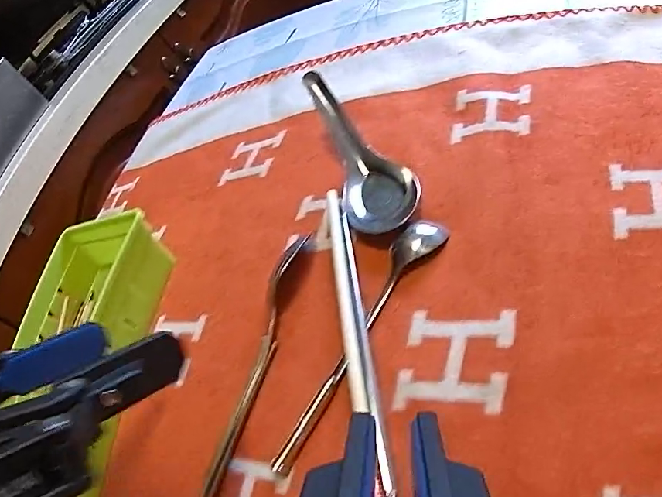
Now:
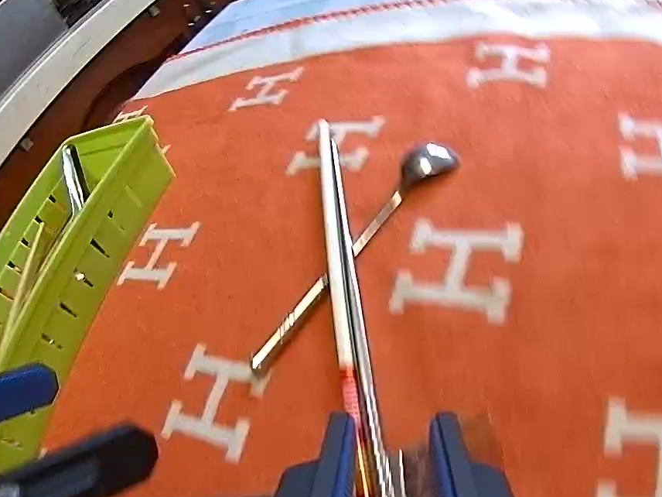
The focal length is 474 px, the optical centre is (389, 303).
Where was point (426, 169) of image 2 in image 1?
[416, 249]
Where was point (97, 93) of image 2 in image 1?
[88, 165]
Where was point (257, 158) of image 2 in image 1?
[252, 241]
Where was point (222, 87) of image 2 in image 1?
[209, 155]
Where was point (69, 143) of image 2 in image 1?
[68, 233]
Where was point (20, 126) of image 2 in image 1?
[19, 211]
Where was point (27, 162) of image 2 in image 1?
[32, 248]
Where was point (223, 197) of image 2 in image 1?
[225, 287]
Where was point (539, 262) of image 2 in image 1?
[533, 347]
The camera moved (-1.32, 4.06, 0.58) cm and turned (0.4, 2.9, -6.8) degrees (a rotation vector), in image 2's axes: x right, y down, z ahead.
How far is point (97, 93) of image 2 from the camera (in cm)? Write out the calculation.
Match in image 1: (88, 165)
Lens distortion: too large to triangulate
Estimated depth ≈ 41.2 cm
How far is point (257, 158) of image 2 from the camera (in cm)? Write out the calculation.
Match in image 1: (252, 241)
Lens distortion: too large to triangulate
Estimated depth ≈ 26.7 cm
